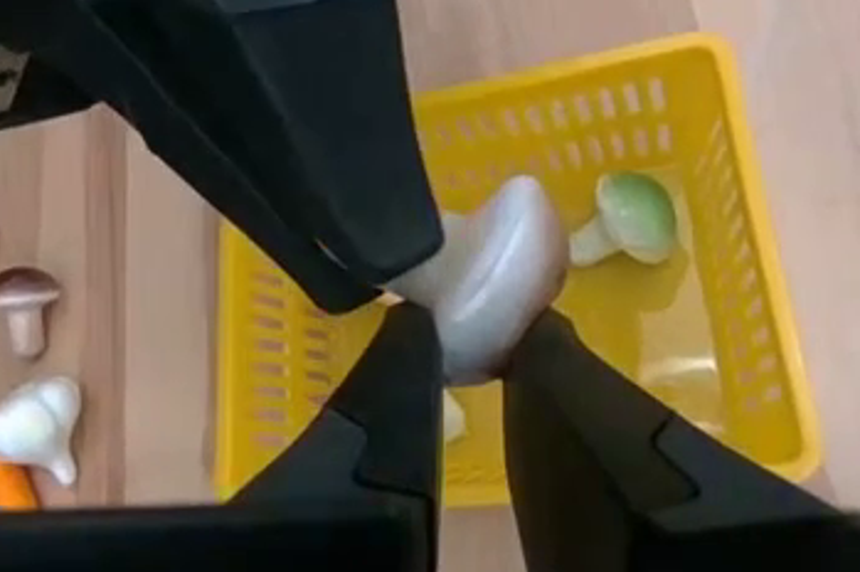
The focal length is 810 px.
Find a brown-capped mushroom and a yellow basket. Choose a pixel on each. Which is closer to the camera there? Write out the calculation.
Brown-capped mushroom: pixel (20, 289), depth ~ 31.4 cm
Yellow basket: pixel (629, 109), depth ~ 23.3 cm
Compare the depths: 23.3 < 31.4
Answer: yellow basket
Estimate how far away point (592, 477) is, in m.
0.069
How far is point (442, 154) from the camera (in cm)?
25.4
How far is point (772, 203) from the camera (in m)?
0.245
